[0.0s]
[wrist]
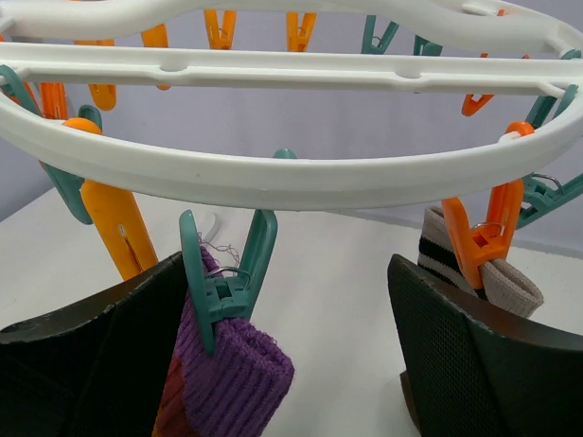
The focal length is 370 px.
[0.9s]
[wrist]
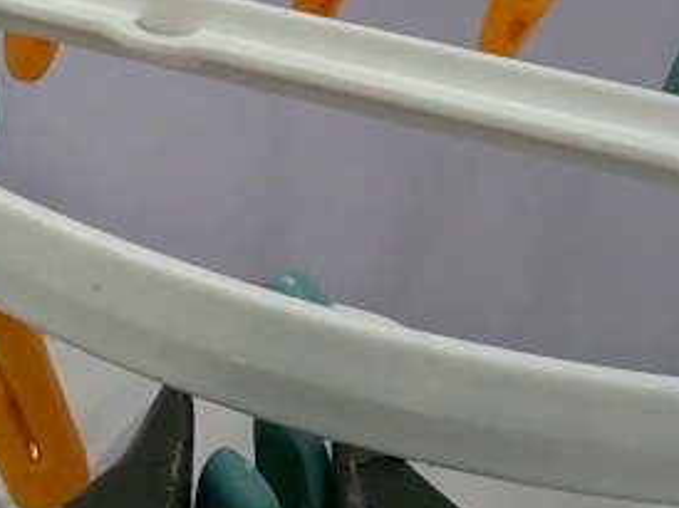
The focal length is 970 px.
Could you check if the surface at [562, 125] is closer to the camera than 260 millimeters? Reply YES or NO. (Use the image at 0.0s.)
YES
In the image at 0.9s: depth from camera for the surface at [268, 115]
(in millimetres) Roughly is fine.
Depth: 650 millimeters.
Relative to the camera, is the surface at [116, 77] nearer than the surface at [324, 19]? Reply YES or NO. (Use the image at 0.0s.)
YES
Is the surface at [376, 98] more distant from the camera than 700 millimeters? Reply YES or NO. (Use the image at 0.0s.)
NO
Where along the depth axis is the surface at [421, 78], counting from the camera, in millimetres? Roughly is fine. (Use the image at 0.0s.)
The depth is 158 millimeters.
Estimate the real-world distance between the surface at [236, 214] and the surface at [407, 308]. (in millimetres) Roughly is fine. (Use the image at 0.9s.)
I get 143 millimeters.
